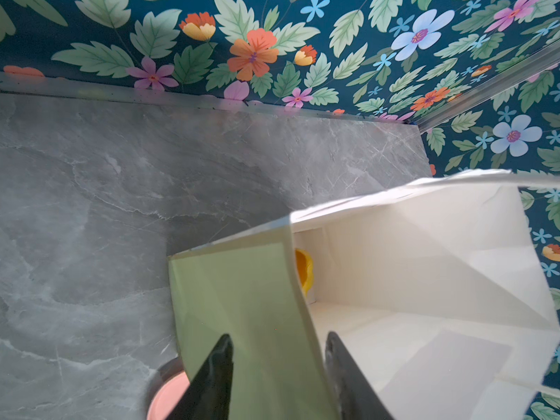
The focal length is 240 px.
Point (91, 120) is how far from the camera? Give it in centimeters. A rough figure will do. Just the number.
28
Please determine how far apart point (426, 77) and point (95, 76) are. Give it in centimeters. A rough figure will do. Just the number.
59
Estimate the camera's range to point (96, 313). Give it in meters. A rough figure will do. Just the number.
0.25
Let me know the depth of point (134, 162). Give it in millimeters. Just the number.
296
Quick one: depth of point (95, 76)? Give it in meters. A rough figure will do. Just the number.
0.30
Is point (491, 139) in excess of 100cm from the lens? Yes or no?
No.
